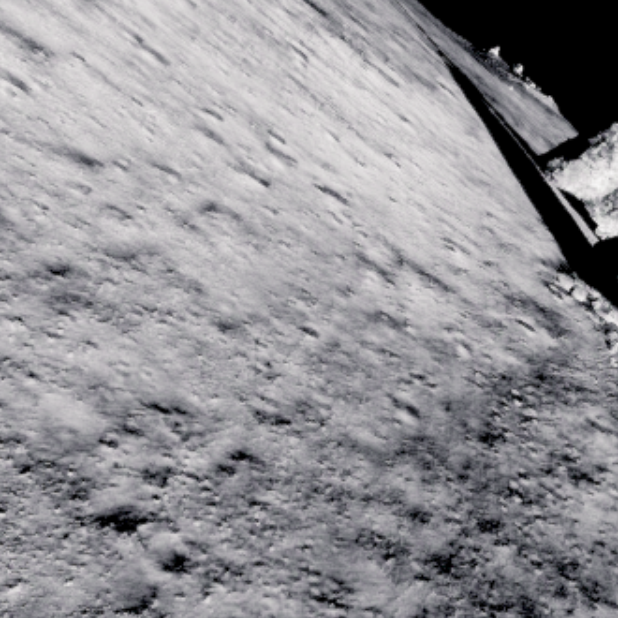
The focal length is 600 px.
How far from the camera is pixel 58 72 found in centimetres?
1274

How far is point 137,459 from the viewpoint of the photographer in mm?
8950

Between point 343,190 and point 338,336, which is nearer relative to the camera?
point 338,336

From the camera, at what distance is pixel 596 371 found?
21.2 meters

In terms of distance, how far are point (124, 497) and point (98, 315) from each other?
9.91 feet

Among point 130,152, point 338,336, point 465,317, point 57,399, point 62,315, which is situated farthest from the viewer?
point 465,317

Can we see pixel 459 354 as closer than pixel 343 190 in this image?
Yes

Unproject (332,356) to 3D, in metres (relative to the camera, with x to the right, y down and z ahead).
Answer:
(0.60, 1.04, 13.26)

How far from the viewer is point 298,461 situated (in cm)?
1082

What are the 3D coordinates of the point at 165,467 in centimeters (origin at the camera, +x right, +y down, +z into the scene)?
(-201, 230, 916)

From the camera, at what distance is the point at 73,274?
10.3 meters

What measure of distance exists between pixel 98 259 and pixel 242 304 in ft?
9.47

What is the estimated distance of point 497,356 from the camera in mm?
17660

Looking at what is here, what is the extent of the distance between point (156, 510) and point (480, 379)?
10376 mm

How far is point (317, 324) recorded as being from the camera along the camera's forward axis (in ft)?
44.7

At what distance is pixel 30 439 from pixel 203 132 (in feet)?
29.9

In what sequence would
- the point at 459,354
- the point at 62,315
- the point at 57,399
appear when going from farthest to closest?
the point at 459,354 > the point at 62,315 > the point at 57,399

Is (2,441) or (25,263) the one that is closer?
(2,441)

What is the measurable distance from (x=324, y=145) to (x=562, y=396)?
36.4 ft

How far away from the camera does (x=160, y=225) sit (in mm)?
12315

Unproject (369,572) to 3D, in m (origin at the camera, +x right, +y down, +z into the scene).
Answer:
(1.08, 4.41, 10.10)

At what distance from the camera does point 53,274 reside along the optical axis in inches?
394

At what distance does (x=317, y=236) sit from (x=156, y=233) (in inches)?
191
